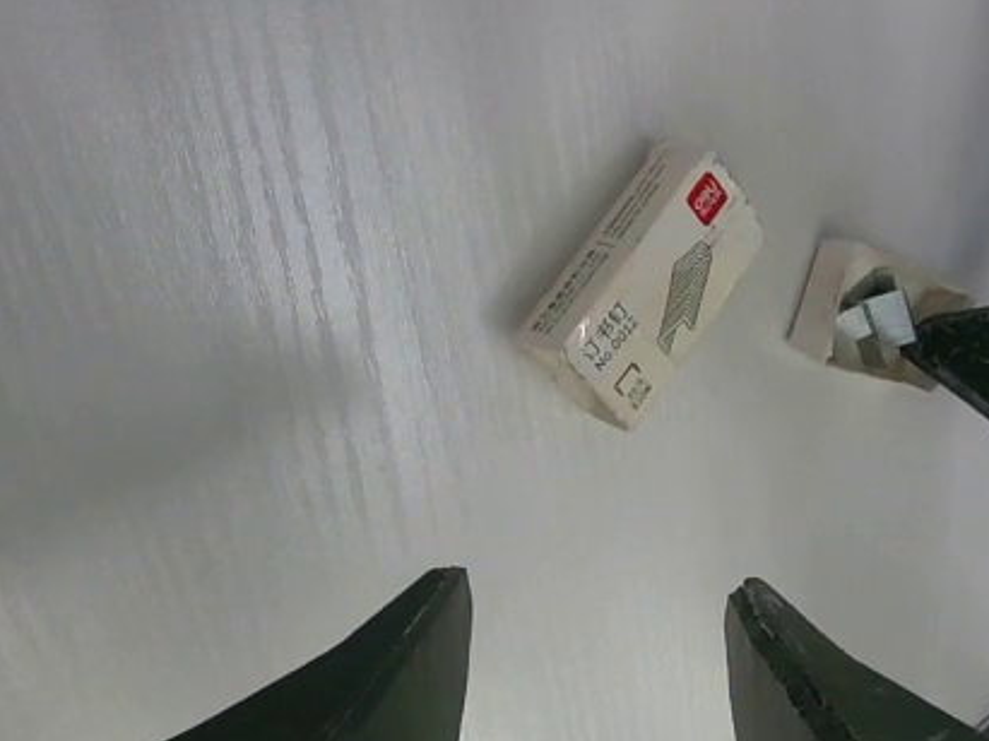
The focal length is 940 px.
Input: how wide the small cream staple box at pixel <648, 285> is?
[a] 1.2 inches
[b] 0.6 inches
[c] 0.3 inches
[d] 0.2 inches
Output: [a] 1.2 inches
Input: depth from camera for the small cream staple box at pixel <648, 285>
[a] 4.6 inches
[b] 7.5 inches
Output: [b] 7.5 inches
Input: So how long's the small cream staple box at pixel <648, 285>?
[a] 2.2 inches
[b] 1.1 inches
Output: [a] 2.2 inches
